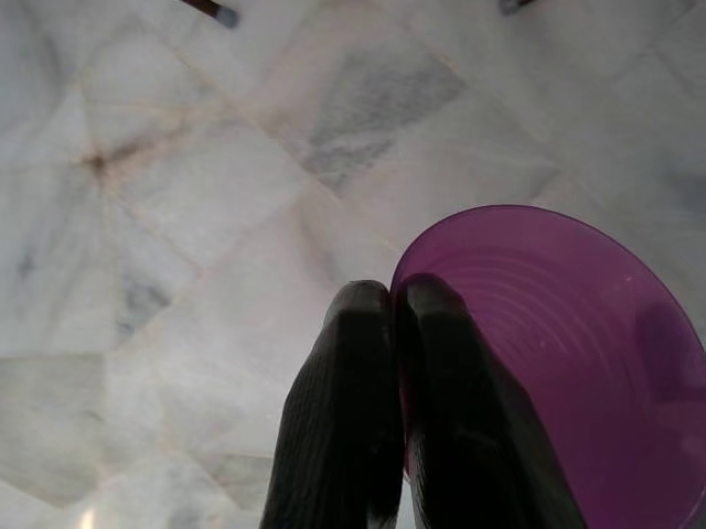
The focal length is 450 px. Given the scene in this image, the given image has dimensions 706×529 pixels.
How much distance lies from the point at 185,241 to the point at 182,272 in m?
0.051

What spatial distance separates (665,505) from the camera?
0.089 meters

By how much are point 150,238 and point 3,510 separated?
0.577 meters

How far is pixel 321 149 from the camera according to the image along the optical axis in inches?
27.46

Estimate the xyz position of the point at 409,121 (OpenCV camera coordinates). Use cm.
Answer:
(7.5, -21.6, 67.7)

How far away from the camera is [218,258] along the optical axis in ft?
2.387

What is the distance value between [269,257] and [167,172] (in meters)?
0.237

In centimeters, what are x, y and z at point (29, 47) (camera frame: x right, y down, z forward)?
(-59.1, -38.9, 79.8)

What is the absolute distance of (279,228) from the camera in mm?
709

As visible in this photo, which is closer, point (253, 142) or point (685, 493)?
point (685, 493)

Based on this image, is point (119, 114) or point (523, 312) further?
point (119, 114)

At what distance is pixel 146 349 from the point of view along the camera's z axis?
0.760 meters

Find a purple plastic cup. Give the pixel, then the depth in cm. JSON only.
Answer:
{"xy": [551, 365], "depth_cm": 12.9}

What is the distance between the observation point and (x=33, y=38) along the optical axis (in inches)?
31.35

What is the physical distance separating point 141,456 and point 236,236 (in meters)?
0.415

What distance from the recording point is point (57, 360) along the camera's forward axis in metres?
0.803

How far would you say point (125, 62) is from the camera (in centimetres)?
77.2

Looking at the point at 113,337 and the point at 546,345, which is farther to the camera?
the point at 113,337
